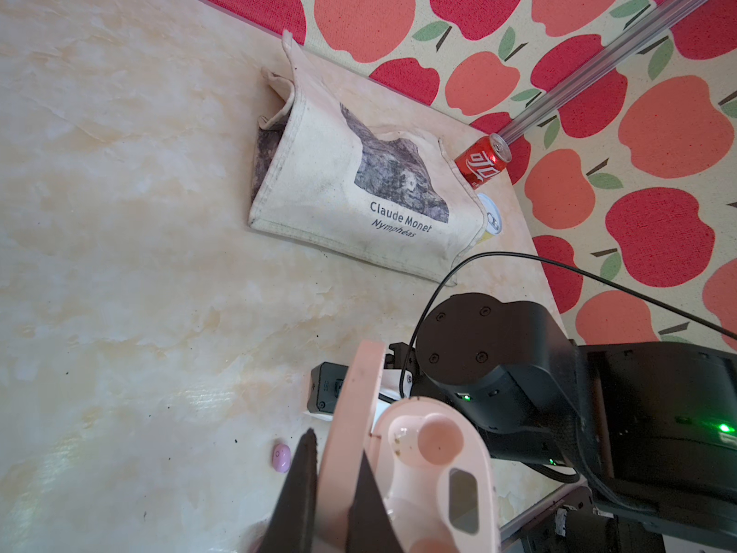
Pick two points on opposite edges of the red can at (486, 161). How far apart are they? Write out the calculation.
Physical span: about 6.2 cm
Edges: (473, 144), (496, 174)
Apparent span = sqrt((496 - 473)^2 + (174 - 144)^2) = 38 px
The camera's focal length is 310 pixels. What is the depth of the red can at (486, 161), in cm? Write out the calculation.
Depth = focal length * physical span / apparent span = 310 * 6.2 / 38 = 50.6 cm
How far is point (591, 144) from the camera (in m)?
0.713
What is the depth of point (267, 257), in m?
0.359
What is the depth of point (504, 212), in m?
0.715
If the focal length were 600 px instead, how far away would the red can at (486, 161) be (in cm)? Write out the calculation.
Depth = focal length * physical span / apparent span = 600 * 6.2 / 38 = 97.9 cm
